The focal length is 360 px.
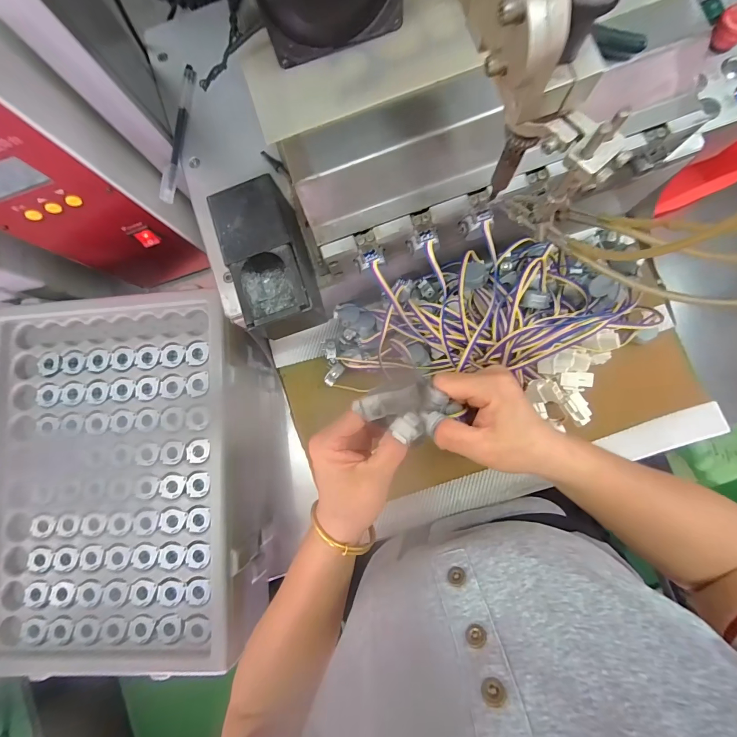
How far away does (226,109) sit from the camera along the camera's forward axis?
1.154ft

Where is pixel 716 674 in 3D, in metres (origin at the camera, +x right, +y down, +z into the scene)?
(0.153, 0.134, 0.160)

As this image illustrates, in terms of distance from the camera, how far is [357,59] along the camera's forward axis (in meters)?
0.251

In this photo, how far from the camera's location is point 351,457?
0.250 metres

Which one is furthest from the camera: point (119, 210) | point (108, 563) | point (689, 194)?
point (689, 194)

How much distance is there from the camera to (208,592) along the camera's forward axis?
0.376 meters

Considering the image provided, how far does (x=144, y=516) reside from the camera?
38.6 cm

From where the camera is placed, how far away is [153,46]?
1.198ft

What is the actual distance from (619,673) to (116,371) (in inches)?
19.37

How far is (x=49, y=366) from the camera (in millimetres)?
415

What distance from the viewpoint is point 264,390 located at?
18.83 inches

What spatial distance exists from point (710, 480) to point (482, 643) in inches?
28.15

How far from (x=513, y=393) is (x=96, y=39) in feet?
1.372

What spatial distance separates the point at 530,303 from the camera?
331 millimetres

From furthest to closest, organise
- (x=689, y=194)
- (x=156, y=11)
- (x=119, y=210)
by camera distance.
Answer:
1. (x=156, y=11)
2. (x=689, y=194)
3. (x=119, y=210)

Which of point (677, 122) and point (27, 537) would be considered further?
point (27, 537)

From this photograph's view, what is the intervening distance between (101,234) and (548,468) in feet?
1.577

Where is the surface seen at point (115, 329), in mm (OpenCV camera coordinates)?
(-300, -47, 420)

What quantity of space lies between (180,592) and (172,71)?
1.786ft

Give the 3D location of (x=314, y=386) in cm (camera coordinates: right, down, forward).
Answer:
(-6.6, 2.1, 43.6)

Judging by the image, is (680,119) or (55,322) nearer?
(680,119)

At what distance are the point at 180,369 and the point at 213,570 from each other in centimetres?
21.6
